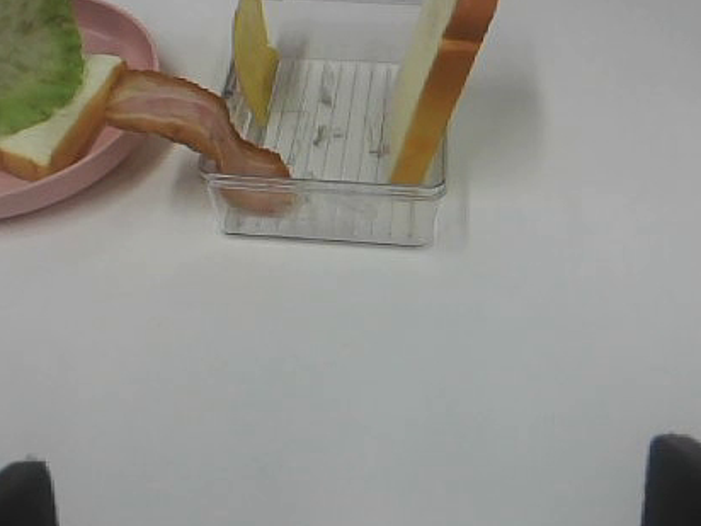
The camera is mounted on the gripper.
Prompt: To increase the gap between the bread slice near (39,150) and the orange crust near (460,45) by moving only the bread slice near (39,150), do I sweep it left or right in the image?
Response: left

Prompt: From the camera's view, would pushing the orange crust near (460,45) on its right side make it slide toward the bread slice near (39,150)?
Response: yes

